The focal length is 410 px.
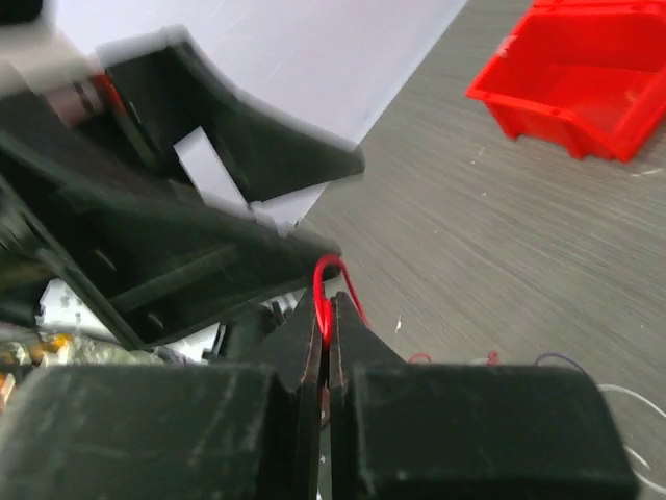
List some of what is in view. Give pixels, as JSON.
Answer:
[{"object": "cables", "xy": [319, 294]}]

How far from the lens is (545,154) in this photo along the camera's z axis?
45.1 cm

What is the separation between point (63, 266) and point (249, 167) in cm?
11.3

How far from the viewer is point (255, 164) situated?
0.735ft

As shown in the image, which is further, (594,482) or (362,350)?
(362,350)

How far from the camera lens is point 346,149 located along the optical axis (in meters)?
0.213

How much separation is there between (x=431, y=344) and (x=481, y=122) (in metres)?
0.298

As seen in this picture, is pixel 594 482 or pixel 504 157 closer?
pixel 594 482

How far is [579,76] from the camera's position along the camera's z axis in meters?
0.461

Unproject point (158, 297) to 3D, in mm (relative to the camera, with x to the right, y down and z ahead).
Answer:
(-64, 17, 147)

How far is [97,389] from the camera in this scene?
3.3 cm

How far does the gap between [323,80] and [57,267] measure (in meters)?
0.640

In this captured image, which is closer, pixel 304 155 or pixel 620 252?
pixel 304 155

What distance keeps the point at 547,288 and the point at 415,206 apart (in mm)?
212

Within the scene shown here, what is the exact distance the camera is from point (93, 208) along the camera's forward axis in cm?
13.3

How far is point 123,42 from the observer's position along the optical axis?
1.814ft

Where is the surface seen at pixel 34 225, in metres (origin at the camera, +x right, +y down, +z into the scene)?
(-0.093, -0.007, 0.125)

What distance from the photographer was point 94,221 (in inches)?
5.34
